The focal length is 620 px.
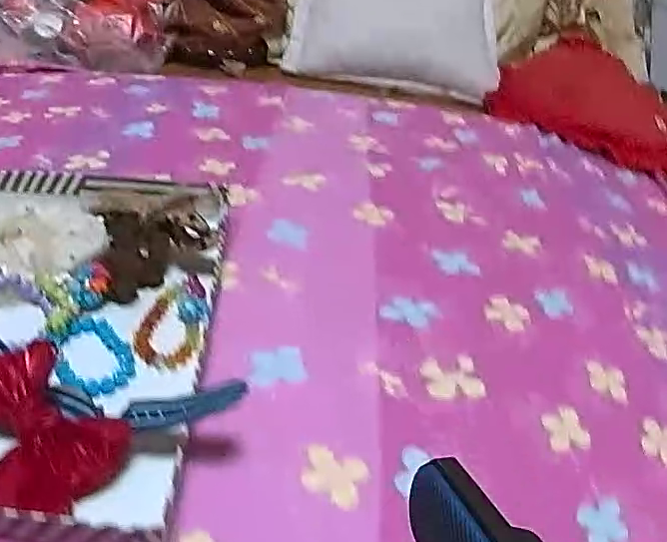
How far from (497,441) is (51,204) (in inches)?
15.77

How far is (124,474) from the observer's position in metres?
0.291

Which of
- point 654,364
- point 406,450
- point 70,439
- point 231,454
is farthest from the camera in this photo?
point 654,364

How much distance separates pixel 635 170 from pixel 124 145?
723 millimetres

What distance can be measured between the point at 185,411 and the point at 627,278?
0.465 m

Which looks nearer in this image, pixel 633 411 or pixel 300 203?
pixel 633 411

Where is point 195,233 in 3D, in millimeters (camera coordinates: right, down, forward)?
(-97, -27, 427)

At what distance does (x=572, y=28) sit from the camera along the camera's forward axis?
1.148 metres

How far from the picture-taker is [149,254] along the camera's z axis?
0.427m

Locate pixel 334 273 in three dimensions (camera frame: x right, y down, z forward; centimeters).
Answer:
(0.1, 0.2, 48.2)

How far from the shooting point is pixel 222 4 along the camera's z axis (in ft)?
3.345

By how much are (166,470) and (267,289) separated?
0.180m

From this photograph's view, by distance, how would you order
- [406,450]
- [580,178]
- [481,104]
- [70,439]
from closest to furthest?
1. [70,439]
2. [406,450]
3. [580,178]
4. [481,104]

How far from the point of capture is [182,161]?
0.617 meters

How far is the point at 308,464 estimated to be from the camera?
32.3 centimetres

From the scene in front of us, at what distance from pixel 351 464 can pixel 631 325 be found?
0.311 metres

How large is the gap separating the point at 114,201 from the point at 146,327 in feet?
0.420

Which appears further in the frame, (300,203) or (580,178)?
(580,178)

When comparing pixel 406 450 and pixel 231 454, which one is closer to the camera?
pixel 231 454

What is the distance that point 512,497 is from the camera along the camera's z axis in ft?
1.067

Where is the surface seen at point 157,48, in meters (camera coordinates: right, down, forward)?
(-0.293, -0.397, 1.003)

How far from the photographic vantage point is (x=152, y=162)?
0.605m

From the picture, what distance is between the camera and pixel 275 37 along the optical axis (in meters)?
1.066
